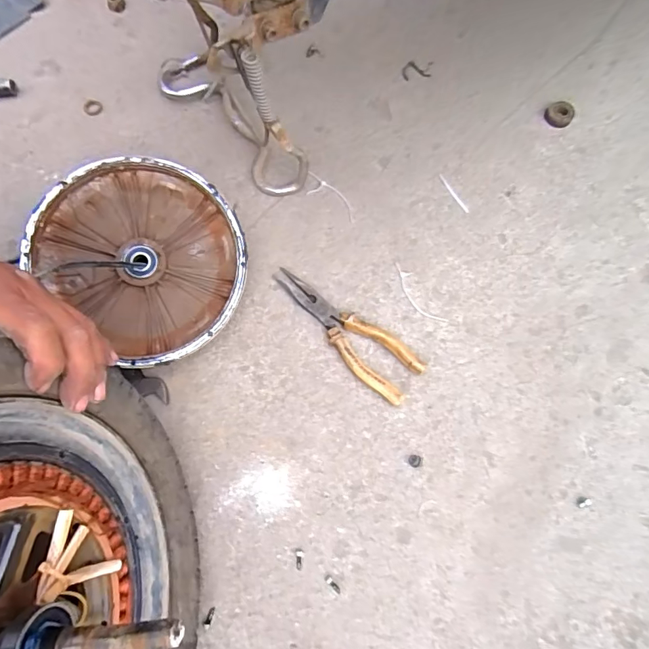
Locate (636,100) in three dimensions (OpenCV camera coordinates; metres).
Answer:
(0.412, -0.296, 0.586)

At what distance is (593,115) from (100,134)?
0.65 meters

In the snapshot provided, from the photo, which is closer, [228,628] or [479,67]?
[228,628]

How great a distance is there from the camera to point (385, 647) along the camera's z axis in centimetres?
40.4

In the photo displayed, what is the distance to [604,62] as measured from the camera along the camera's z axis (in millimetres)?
604

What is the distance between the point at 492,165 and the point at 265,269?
317mm

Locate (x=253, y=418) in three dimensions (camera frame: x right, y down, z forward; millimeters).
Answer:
(-75, 99, 466)

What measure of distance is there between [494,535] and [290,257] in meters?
0.36

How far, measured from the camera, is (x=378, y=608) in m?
0.41

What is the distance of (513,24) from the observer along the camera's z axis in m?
0.63

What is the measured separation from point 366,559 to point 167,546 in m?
0.18

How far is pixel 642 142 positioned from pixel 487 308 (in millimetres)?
313

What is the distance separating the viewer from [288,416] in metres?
0.47

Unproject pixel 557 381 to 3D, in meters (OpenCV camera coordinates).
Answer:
(0.249, 0.061, 0.476)

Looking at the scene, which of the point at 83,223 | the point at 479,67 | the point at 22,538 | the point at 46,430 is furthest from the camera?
the point at 479,67

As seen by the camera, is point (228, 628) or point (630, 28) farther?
point (630, 28)

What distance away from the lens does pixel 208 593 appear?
1.365 ft

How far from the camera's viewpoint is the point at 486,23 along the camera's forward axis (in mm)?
638

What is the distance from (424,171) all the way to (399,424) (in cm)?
31.5

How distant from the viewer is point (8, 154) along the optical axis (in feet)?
1.85

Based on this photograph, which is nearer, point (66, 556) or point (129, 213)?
point (66, 556)

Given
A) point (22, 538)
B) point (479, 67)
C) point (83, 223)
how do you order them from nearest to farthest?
point (22, 538), point (83, 223), point (479, 67)

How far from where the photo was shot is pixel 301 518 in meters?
0.44
